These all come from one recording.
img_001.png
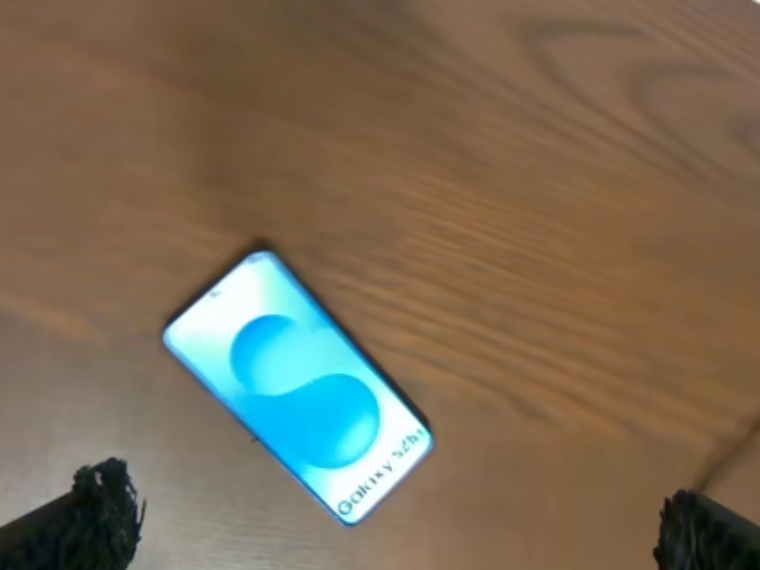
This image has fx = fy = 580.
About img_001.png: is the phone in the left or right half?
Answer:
left
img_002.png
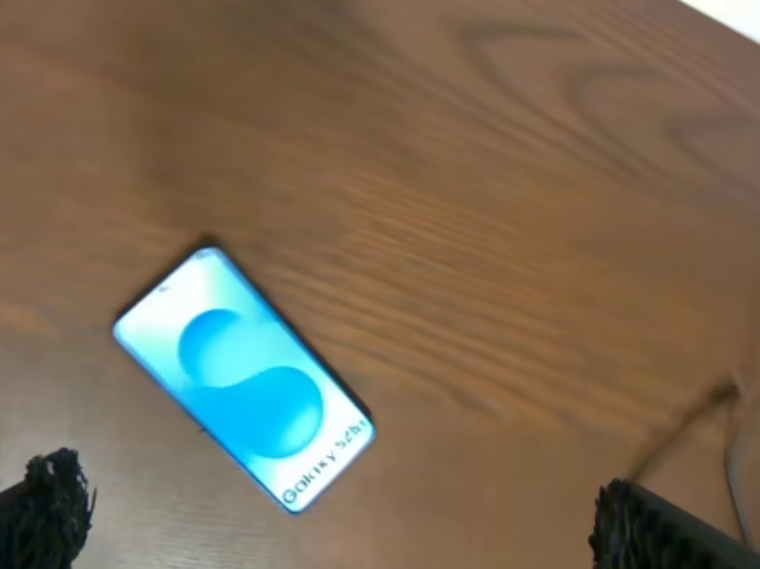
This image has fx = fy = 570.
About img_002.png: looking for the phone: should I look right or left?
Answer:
left
